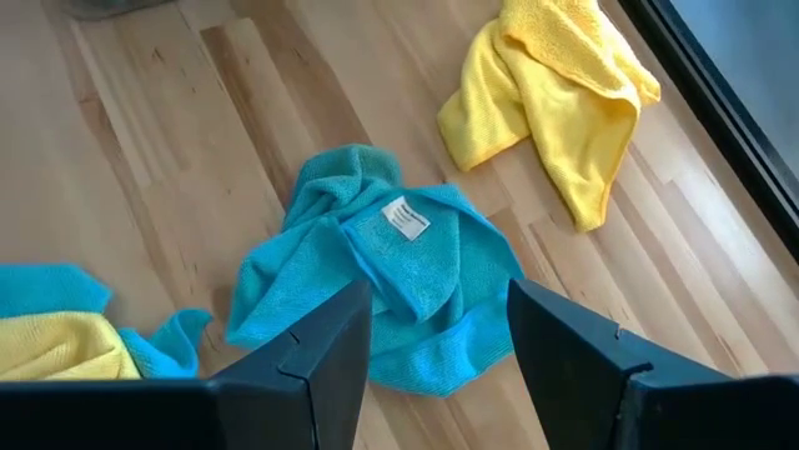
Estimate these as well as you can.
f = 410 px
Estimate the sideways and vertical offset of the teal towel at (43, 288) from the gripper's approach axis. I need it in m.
0.244 meters to the left; 0.071 meters down

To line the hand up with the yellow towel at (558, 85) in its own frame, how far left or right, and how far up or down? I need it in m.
0.124 meters to the right; 0.046 meters up

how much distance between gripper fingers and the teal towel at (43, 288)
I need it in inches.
~11.2 inches

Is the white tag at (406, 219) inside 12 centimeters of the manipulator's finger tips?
No

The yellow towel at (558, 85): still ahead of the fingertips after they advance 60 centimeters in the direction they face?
No

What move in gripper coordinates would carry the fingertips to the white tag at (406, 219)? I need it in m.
0.012 meters to the left; 0.047 meters down; 0.191 meters forward

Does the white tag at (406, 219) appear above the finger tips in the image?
Yes

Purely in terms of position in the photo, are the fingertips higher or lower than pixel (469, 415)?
Higher

